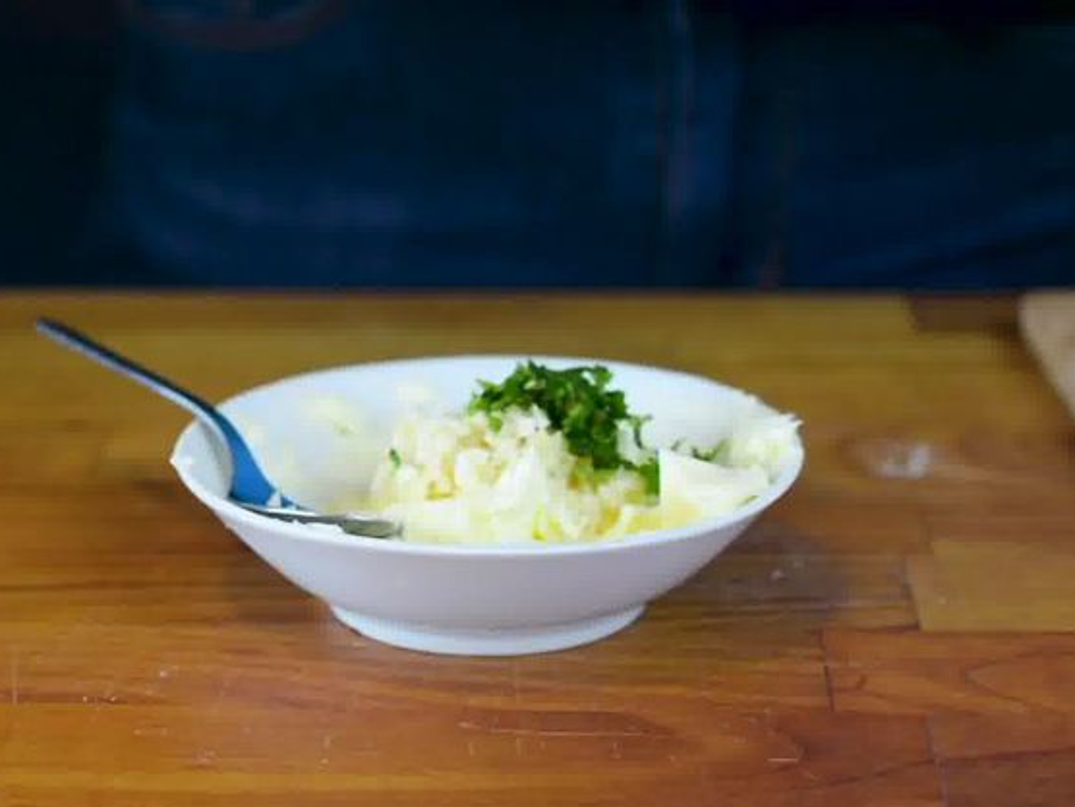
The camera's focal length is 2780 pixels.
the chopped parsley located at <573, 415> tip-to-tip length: 5.5 centimetres
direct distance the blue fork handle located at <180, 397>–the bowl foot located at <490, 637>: 12.8 centimetres
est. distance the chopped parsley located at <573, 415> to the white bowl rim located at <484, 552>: 7.5 centimetres
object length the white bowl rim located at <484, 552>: 17.1 centimetres
